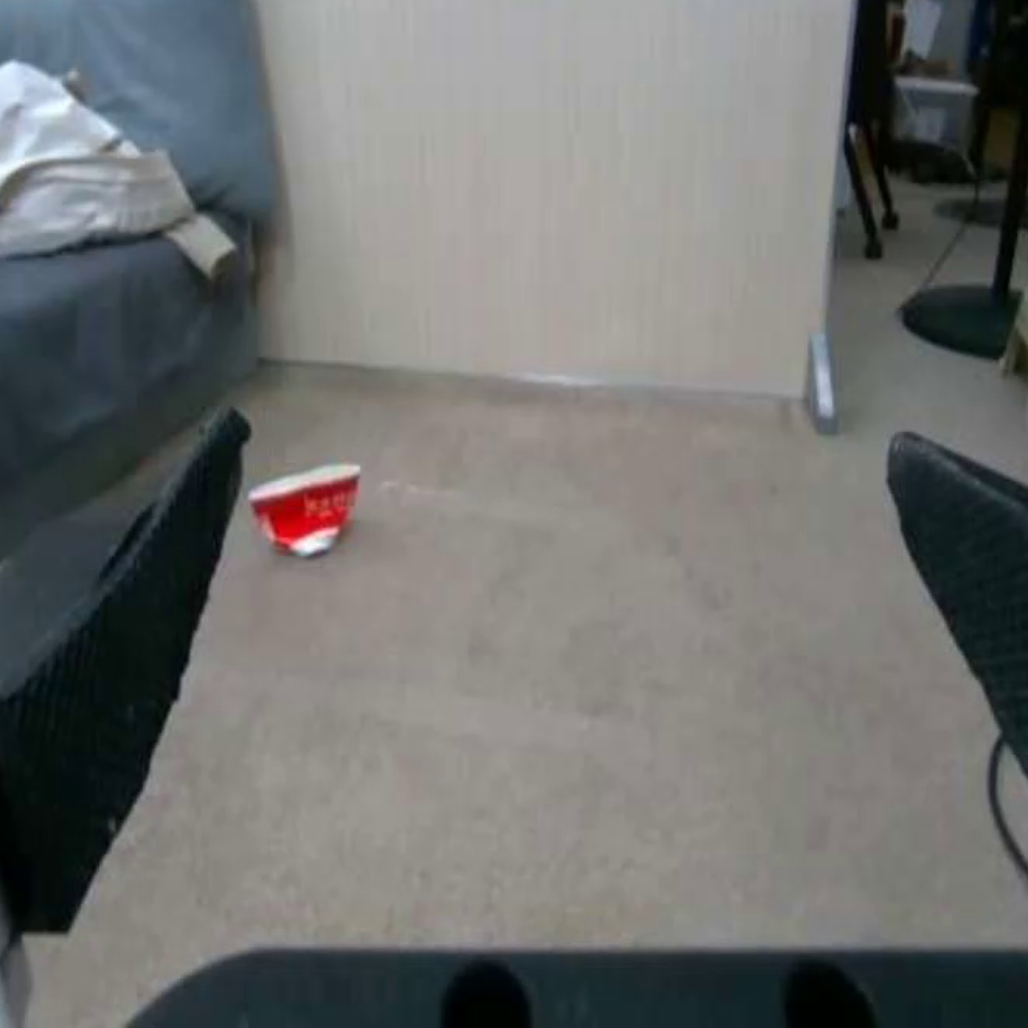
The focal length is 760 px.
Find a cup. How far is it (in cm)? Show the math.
Location: (305, 507)
Edges: (260, 527), (354, 501)
Size in the image = sqrt((354 - 260)^2 + (527 - 501)^2) = 98 px
True size ≈ 13.4 cm
Distance = focal length * true size / size in the image = 760 * 13.4 / 98 = 103.9 cm
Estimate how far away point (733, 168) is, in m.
1.381
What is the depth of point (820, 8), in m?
1.279
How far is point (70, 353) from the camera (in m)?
1.128
